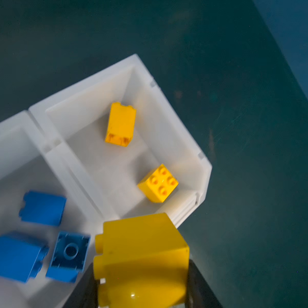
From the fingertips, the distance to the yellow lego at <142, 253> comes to 23 mm.
